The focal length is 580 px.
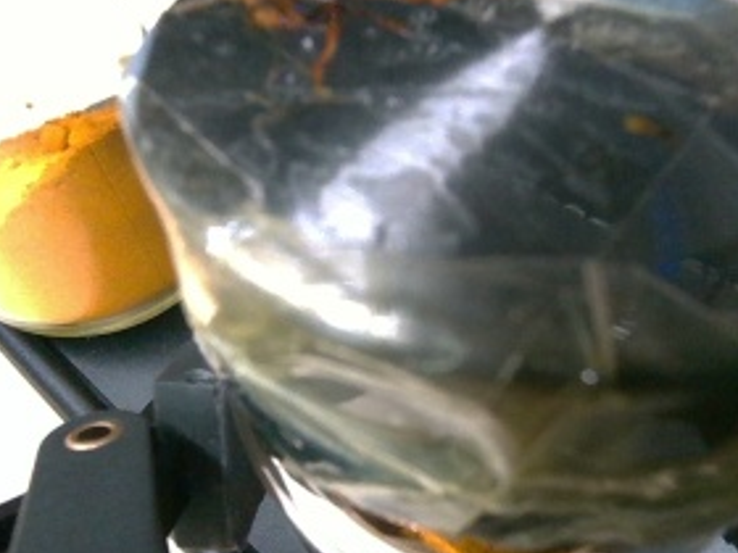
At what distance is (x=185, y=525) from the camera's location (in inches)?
3.05

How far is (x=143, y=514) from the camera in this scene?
0.06 metres

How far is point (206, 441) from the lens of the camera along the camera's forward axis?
0.256 ft

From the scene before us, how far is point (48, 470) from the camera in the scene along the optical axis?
0.216 feet

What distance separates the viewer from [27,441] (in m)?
0.16

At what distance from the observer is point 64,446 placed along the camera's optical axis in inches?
2.74

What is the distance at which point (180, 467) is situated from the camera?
7.8 centimetres

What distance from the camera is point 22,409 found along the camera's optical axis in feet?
0.55

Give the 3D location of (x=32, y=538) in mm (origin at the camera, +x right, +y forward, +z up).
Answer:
(-32, 57, -25)

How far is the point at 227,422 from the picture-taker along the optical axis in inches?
3.11
